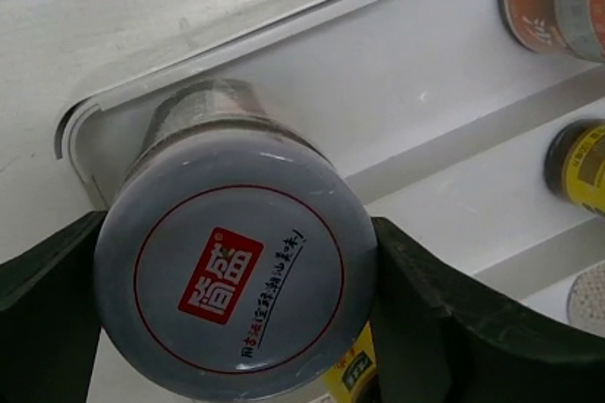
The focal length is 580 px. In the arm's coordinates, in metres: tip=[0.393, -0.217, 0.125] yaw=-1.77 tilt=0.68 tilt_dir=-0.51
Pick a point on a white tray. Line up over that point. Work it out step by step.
White tray: pixel (450, 113)
Going straight down, the gripper lands at: (237, 228)
Error right in the image ~ 0.120 m
Error up in the image ~ 0.010 m
Image right, in the arm's axes = (cos(yaw), sin(yaw)) = (cos(-1.77), sin(-1.77)) = (-0.198, -0.980)
Image up, in the arm's axes = (-sin(yaw), cos(yaw)) = (0.980, -0.198)
Move = error right * image right + error up * image up = 0.120 * (-0.198, -0.980) + 0.010 * (0.980, -0.198) = (-0.014, -0.120) m
Goal = tip + move = (0.393, -0.217) + (-0.014, -0.120) = (0.379, -0.337) m
Distance to move = sqrt((-0.014)**2 + (-0.120)**2) = 0.121 m
Lined up already (within 0.02 m)? 0.121 >= 0.02, so no
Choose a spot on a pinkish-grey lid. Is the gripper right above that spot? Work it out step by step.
Pinkish-grey lid: pixel (235, 260)
Going straight down, the gripper lands at: (237, 228)
Error right in the image ~ -0.007 m
Error up in the image ~ 0.004 m
Image right, in the arm's axes = (cos(yaw), sin(yaw)) = (cos(-1.77), sin(-1.77)) = (-0.198, -0.980)
Image up, in the arm's axes = (-sin(yaw), cos(yaw)) = (0.980, -0.198)
Move = error right * image right + error up * image up = -0.007 * (-0.198, -0.980) + 0.004 * (0.980, -0.198) = (0.005, 0.006) m
Goal = tip + move = (0.393, -0.217) + (0.005, 0.006) = (0.398, -0.211) m
Distance to move = sqrt(0.005**2 + 0.006**2) = 0.008 m
Lined up (within 0.02 m)? 0.008 < 0.02, so yes
